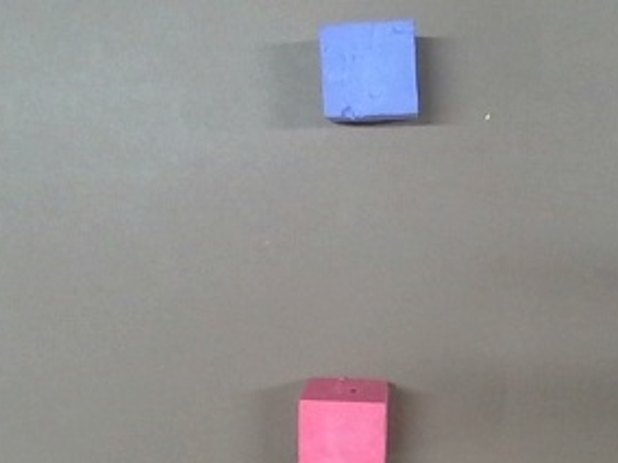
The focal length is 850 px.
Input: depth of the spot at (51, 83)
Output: 25.0 in
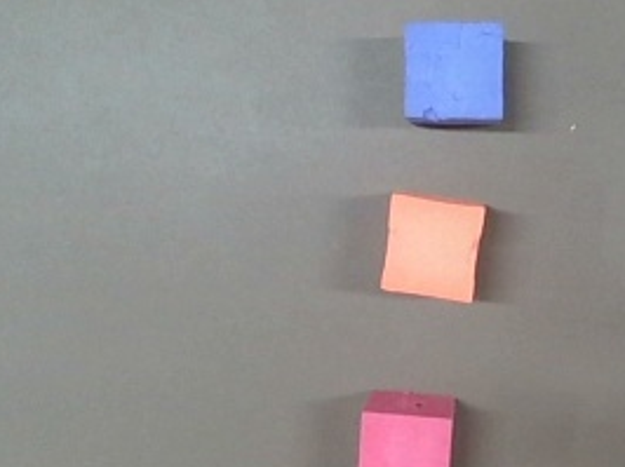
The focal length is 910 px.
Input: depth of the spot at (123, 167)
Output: 26.3 in
